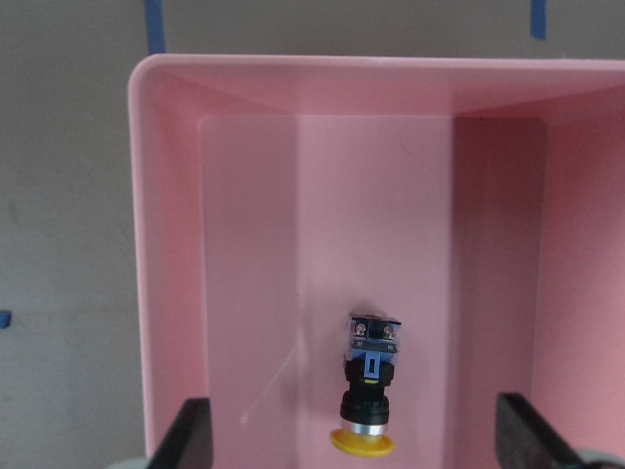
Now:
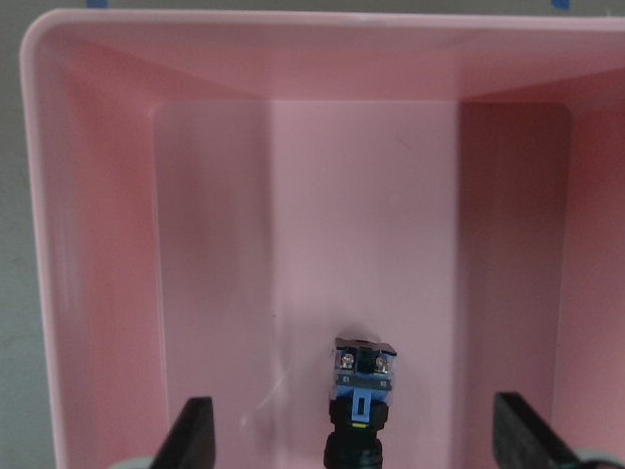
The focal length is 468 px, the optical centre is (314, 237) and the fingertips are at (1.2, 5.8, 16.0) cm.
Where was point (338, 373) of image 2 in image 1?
[352, 338]
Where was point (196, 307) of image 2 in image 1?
[233, 287]
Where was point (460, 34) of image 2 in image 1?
[455, 71]
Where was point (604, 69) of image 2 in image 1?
[570, 93]
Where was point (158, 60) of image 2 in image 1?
[219, 87]
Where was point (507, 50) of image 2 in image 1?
[490, 82]
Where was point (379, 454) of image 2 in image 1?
[386, 406]
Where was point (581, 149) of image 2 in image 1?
[555, 156]
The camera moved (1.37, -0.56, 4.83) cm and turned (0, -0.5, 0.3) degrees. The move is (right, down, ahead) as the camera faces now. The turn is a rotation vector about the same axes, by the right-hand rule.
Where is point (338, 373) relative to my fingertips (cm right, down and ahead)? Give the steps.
Match in image 1: (352, 338)
Lens distortion: small
Corrected for the turn = (352, 338) rotated by (0, 0.5, -0.3) degrees = (357, 338)
Disparity in y = 338 - 373 = -35 px
Pixels from centre = 338 - 237 = 101 px
Depth = (focal length × move down - pixels from centre × move ahead) / disparity = (468 × (-0.56) - 101 × 4.83) / (-35) = (-262.08 - 487.83) / (-35) = -749.91 / (-35) = 21.4 cm
Right of the camera = (x - centre x) × depth / focal length = (338 - 314) × 21.4 / 468 = 1.1 cm
Down from the camera = (y - centre y) × depth / focal length = (373 - 237) × 21.4 / 468 = 6.2 cm
Offset = (right, down, depth) - fingertips = (1.1, 6.2, 21.4) - (1.2, 5.8, 16.0) = (-0.1, 0.4, 5.4) cm
Between the fingers? no
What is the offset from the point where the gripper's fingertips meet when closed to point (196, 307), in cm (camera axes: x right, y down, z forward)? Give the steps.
Match in image 1: (233, 287)
Lens distortion: small
Corrected for the turn = (233, 287) rotated by (0, 0.5, -0.3) degrees = (237, 287)
Disparity in x = 237 - 196 = 41 px
Pixels from centre = 237 - 314 = -77 px
Depth = (focal length × move right - pixels from centre × move ahead) / disparity = (468 × 1.37 - (-77) × 4.83) / 41 = (641.16 - (-371.91)) / 41 = 1013.07 / 41 = 24.7 cm
Right of the camera = (x - centre x) × depth / focal length = (196 - 314) × 24.7 / 468 = -6.2 cm
Down from the camera = (y - centre y) × depth / focal length = (307 - 237) × 24.7 / 468 = 3.7 cm
Offset = (right, down, depth) - fingertips = (-6.2, 3.7, 24.7) - (1.2, 5.8, 16.0) = (-7.4, -2.1, 8.7) cm
Between the fingers? no
